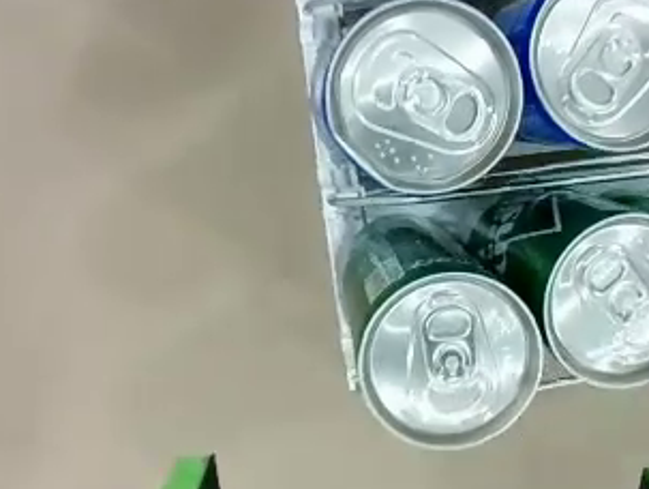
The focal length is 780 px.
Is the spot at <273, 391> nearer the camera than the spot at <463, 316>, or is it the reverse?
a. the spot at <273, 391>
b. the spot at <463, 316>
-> b
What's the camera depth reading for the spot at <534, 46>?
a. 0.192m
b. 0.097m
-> a
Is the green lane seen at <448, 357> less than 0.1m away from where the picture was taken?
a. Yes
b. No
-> b
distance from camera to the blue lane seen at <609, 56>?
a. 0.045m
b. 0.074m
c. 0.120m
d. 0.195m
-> d
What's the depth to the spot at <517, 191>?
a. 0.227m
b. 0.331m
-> b
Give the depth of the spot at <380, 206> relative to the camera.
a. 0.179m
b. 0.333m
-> b
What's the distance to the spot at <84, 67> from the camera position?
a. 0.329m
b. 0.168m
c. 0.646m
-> a
